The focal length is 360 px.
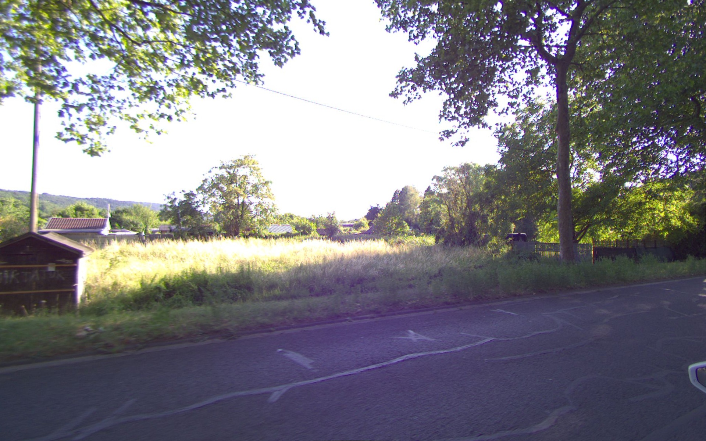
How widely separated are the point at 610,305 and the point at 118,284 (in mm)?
14151

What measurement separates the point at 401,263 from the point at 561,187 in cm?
999

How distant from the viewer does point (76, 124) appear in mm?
8038

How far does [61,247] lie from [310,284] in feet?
26.2

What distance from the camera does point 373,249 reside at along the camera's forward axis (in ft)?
79.7

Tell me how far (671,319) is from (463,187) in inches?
966

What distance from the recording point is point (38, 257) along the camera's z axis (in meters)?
10.5

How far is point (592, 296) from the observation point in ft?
25.0

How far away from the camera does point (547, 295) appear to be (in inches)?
299

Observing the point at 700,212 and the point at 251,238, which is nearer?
the point at 700,212

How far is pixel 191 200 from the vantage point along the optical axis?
4257 cm

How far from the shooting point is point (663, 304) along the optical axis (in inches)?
277

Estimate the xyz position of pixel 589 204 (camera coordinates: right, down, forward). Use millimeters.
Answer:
(16061, -1219, 24808)

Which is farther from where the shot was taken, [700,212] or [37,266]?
[700,212]

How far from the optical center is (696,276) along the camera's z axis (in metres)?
10.7

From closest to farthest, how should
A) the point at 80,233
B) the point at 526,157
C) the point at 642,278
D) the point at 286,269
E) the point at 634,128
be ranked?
the point at 642,278 < the point at 286,269 < the point at 634,128 < the point at 526,157 < the point at 80,233

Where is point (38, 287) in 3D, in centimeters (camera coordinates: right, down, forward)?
(-918, 180, 1045)

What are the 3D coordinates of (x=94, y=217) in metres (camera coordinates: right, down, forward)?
(-29.56, -0.58, 40.99)

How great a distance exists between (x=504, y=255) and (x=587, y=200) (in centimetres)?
776

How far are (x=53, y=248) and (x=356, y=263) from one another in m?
10.8

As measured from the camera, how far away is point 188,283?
485 inches

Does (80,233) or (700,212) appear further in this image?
(80,233)

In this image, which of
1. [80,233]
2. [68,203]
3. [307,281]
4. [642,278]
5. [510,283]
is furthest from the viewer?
[68,203]
